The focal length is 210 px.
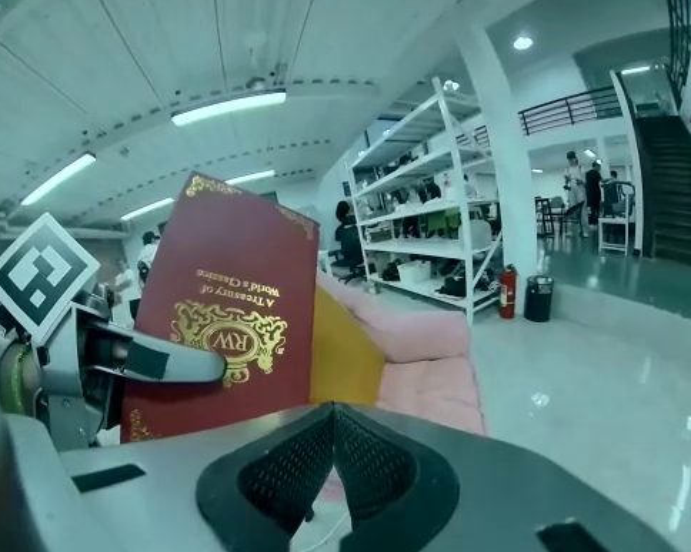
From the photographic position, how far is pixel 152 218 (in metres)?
4.408

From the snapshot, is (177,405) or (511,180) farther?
(511,180)

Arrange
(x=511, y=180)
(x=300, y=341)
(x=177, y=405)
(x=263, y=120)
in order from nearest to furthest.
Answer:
(x=177, y=405) → (x=300, y=341) → (x=511, y=180) → (x=263, y=120)

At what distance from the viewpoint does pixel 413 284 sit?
2434mm

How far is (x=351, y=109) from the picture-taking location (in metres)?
2.967

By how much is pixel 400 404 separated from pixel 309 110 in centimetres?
370.5

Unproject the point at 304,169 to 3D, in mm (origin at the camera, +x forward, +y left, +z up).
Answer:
(5199, 999, 2725)

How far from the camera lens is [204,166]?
135.81 inches

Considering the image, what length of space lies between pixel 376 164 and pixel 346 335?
3.012 metres

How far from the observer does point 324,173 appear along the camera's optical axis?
5388 mm

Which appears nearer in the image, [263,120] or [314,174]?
[263,120]

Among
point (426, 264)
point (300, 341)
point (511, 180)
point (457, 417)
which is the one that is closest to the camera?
point (300, 341)

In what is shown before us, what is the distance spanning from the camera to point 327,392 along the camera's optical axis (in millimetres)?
438

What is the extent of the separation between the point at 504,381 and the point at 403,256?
2.093 meters

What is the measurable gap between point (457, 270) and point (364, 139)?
6.231m

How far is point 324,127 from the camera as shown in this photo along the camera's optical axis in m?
3.446

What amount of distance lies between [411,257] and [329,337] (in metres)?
2.565

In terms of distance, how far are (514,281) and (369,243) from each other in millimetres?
2077

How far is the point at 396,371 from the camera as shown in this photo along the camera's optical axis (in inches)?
26.60

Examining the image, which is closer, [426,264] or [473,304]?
[473,304]

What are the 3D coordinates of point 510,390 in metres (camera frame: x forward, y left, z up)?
(0.917, -0.916, -0.595)

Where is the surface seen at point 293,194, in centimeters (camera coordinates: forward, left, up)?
(561.0, 137.6, 221.0)

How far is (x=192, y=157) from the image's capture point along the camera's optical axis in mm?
3000
